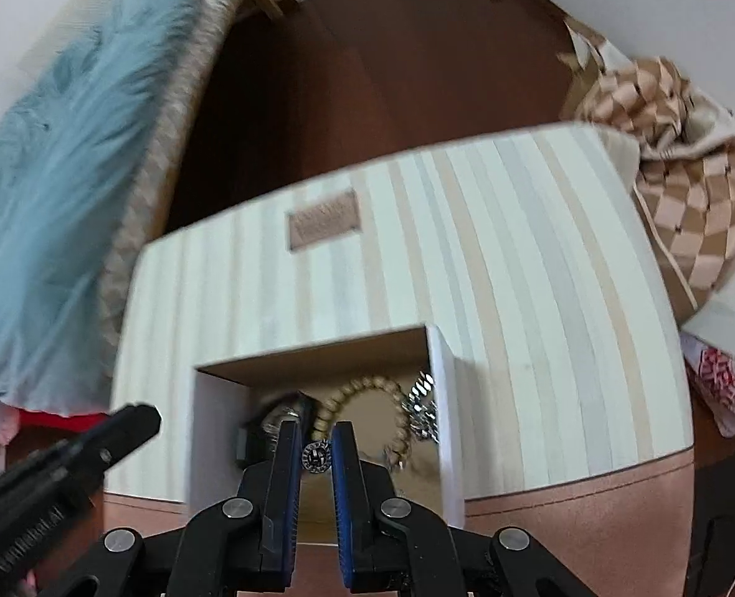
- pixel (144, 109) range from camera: 23 in.
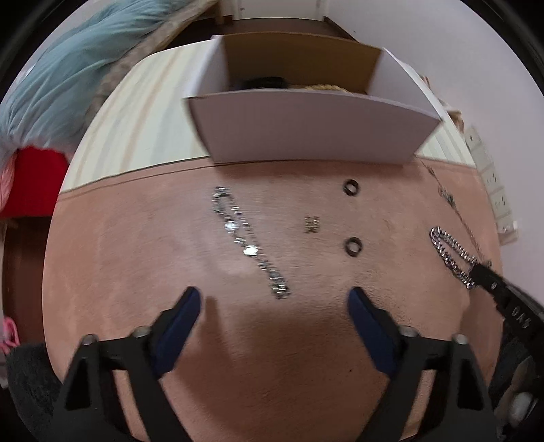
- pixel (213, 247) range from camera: 6 in.
